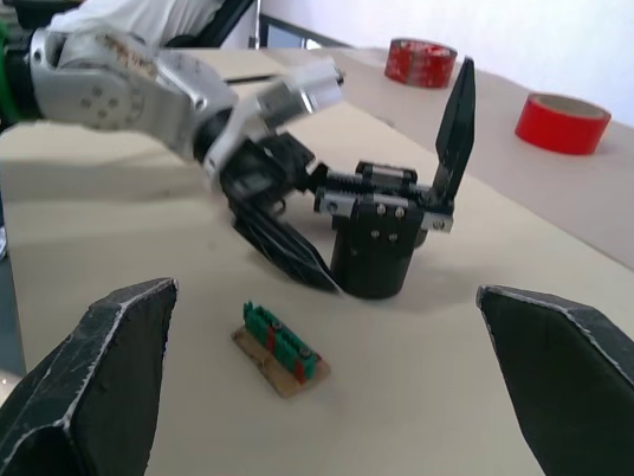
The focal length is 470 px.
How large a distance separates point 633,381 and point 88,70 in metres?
0.311

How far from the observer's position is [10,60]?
0.277 meters

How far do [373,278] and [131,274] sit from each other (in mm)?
139

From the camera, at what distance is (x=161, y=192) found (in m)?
0.346

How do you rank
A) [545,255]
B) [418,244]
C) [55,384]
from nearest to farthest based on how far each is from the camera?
1. [55,384]
2. [418,244]
3. [545,255]

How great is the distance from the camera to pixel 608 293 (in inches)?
12.32

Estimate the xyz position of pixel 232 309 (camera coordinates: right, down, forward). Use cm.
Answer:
(-4.5, 3.9, 25.0)

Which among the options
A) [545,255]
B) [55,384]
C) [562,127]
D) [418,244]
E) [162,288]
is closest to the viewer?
[55,384]

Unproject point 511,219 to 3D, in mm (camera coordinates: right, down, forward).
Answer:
(161, -15, 385)

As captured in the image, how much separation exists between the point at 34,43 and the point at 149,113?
0.255 ft

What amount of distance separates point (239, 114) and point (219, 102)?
0.108 feet

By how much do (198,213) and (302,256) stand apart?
9.5cm

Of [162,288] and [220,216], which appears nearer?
[162,288]

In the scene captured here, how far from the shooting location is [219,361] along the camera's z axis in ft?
0.719

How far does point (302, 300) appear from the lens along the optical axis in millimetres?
264

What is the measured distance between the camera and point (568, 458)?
75 mm

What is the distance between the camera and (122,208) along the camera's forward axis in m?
0.320

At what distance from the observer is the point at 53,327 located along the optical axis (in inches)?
8.84

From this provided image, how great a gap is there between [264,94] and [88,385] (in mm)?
239

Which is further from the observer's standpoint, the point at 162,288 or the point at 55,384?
the point at 162,288

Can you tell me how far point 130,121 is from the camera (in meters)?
0.303

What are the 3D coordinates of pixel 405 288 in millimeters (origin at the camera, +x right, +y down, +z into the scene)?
(54, 31, 286)

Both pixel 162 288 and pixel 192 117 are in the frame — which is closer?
pixel 162 288
